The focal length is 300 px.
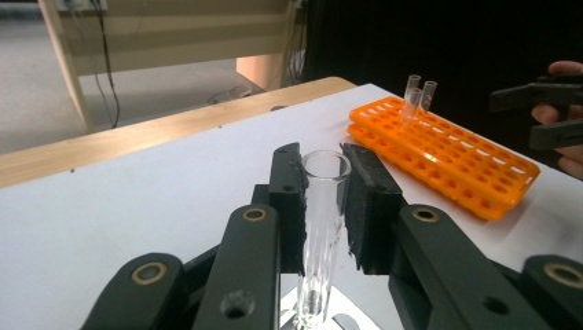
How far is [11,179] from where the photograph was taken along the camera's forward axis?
13.85 inches

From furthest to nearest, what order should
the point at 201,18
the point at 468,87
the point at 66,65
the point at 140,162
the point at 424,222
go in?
the point at 201,18 → the point at 66,65 → the point at 468,87 → the point at 140,162 → the point at 424,222

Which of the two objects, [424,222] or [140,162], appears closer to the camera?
[424,222]

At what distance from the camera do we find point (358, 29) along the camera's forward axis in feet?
4.618

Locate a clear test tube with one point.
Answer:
[319, 220]

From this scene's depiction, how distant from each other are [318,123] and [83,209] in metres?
0.358

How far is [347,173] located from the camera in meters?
0.094

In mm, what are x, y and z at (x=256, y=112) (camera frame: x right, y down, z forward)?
(-66, -100, 563)

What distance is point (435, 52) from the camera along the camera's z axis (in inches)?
44.78

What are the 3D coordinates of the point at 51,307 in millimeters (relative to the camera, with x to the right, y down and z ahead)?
(-186, 110, 229)

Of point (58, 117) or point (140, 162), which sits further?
point (58, 117)

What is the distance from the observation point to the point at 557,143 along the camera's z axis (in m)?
0.266

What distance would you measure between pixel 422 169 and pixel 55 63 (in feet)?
8.810

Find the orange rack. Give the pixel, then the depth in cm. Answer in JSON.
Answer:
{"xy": [447, 147], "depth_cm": 40.7}

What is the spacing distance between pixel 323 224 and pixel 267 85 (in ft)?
6.970

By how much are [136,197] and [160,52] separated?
1366 mm

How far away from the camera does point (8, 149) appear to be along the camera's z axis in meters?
1.374

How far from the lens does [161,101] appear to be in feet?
6.147

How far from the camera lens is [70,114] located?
1.661 meters
